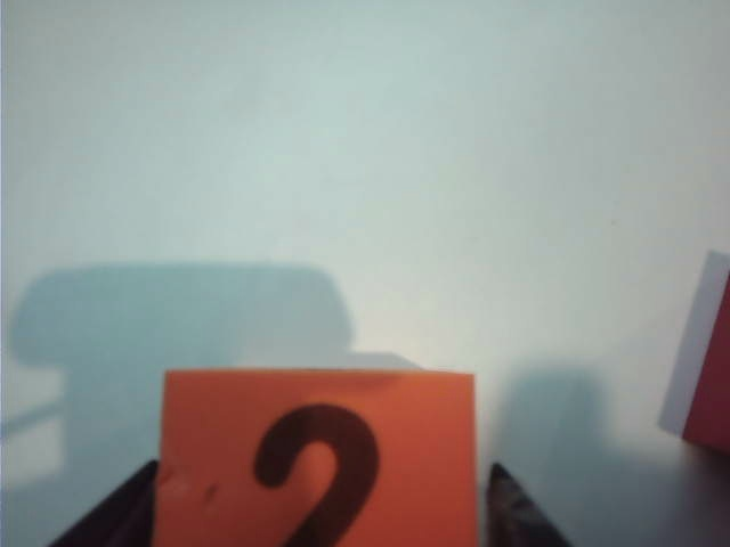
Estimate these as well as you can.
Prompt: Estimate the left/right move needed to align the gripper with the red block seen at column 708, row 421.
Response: Right 9.2 centimeters.

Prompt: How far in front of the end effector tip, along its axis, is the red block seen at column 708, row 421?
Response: About 3.2 centimeters.

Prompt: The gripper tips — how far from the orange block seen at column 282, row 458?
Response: About 1.8 centimeters.

